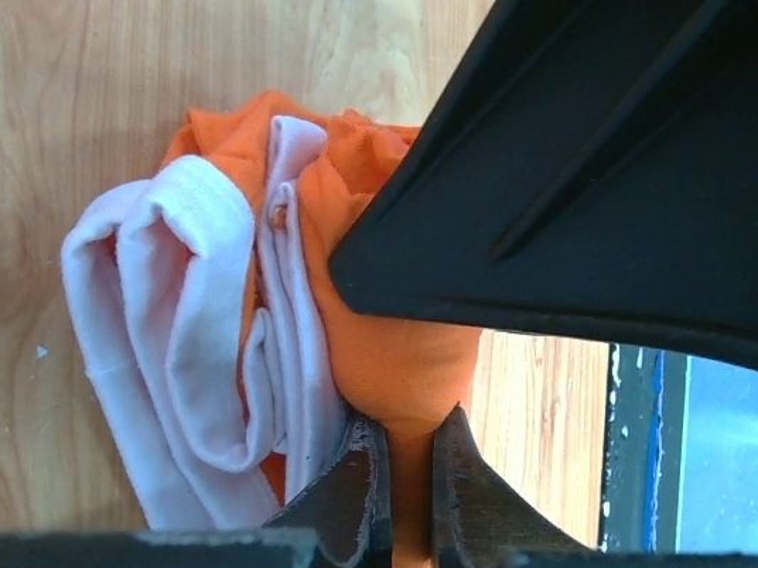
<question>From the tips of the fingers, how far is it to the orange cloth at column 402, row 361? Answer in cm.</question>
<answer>3.4 centimetres away.</answer>
